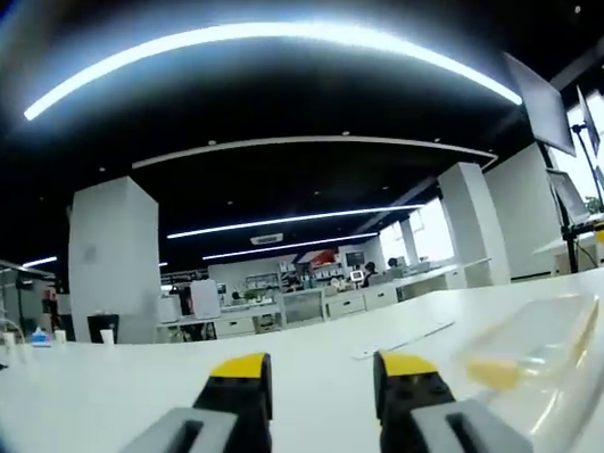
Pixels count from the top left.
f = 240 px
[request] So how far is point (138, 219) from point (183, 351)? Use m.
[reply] 2.70 metres
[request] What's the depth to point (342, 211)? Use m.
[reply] 5.31 metres
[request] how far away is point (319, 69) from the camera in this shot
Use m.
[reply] 1.94 metres
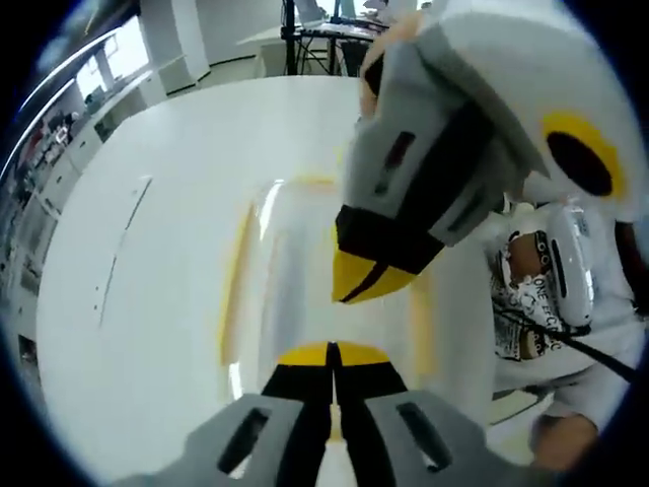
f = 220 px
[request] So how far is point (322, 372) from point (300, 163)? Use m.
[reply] 0.29 metres
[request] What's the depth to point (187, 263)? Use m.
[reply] 0.23 metres
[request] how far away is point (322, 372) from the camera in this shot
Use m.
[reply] 0.07 metres
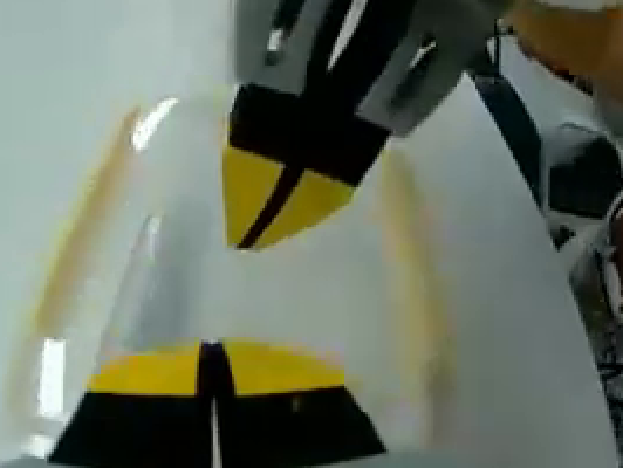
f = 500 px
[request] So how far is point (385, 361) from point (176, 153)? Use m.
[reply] 0.21 metres
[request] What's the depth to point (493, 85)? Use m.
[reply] 0.89 metres
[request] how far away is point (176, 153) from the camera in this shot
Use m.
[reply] 0.35 metres
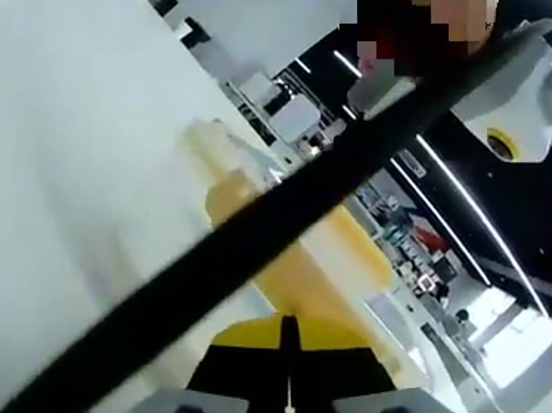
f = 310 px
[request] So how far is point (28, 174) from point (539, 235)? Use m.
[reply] 4.87 metres
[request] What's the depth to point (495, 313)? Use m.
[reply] 4.40 metres
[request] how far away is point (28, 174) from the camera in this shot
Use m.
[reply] 0.14 metres
